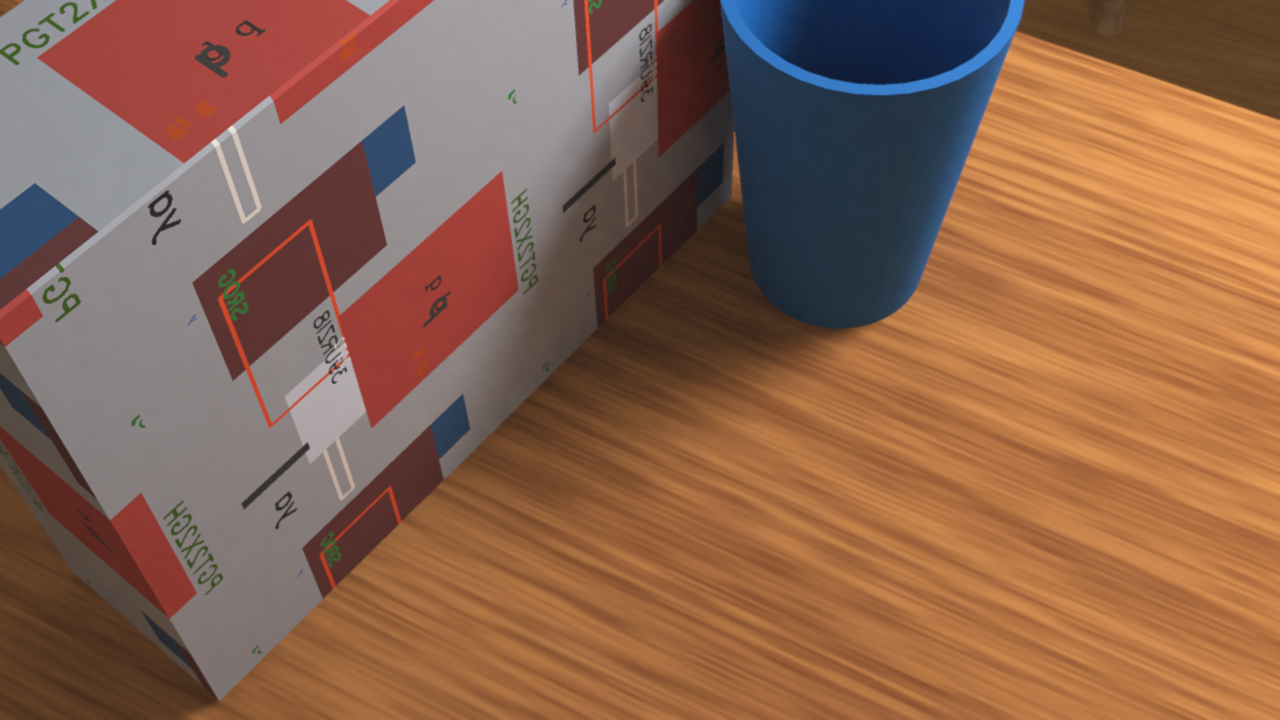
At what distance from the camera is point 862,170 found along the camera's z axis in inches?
15.22

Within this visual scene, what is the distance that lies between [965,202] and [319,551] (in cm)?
20.9

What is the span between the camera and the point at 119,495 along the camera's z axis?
1.045 feet

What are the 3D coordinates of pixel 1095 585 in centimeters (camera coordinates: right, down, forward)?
(11.2, 5.6, 40.9)

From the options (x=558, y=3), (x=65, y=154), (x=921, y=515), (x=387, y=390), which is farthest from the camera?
(x=921, y=515)

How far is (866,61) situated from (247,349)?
0.633 ft

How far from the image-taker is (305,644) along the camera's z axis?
1.329 feet

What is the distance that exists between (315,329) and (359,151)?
1.66 inches

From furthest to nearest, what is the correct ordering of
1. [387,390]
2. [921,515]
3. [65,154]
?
[921,515] > [387,390] > [65,154]

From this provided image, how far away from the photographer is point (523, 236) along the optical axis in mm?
392

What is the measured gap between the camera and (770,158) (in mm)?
398

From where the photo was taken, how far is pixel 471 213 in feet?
1.20

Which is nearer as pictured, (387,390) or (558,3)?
(558,3)

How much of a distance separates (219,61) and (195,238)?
32mm

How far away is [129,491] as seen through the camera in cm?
32.1

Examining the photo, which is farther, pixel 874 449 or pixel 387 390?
pixel 874 449

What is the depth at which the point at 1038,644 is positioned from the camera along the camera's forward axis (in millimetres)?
401

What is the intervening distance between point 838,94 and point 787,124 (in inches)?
0.82

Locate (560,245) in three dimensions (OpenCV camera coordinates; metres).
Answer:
(-0.020, -0.028, 0.410)

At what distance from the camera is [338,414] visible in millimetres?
368

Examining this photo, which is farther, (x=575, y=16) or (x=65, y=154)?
(x=575, y=16)

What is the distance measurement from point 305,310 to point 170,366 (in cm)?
3.5

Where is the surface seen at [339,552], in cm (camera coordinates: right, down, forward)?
(-7.3, 4.7, 40.4)
